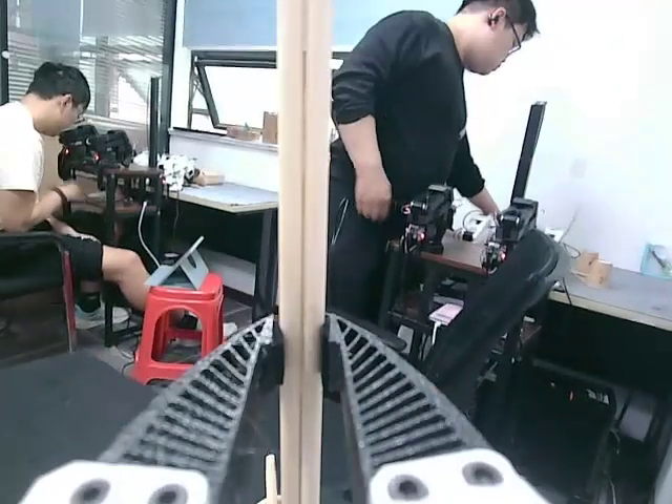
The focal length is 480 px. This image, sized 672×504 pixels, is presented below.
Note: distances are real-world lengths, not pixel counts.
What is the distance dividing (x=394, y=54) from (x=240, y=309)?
4.969ft

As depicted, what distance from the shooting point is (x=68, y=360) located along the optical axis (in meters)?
0.642

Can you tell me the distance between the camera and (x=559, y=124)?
65.00 inches

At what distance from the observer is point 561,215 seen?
1.670m

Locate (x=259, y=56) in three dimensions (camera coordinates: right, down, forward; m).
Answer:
(-0.332, -0.893, 2.260)

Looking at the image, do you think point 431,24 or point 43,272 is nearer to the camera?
point 431,24

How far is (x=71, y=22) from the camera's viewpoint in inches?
94.27

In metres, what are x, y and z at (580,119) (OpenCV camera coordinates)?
(0.844, -0.426, 1.619)

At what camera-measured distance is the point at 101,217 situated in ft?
5.908

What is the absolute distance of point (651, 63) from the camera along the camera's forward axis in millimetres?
1500

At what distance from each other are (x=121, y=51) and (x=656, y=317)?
2.624 metres

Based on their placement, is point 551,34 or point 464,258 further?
point 551,34

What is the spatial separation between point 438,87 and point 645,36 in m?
0.904

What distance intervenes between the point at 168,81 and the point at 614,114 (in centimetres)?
211.6

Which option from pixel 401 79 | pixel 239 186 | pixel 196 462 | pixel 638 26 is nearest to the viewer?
pixel 196 462

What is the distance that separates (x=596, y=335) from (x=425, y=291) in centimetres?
52.4

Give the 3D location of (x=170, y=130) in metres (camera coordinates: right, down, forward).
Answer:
(-0.838, -0.602, 2.514)

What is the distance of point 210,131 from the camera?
7.881 ft

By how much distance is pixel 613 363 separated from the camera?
4.236 ft

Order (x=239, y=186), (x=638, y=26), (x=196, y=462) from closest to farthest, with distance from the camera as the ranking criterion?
1. (x=196, y=462)
2. (x=638, y=26)
3. (x=239, y=186)

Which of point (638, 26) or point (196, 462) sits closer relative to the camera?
point (196, 462)

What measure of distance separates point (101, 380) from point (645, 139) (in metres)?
1.671

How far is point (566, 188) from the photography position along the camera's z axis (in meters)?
1.656
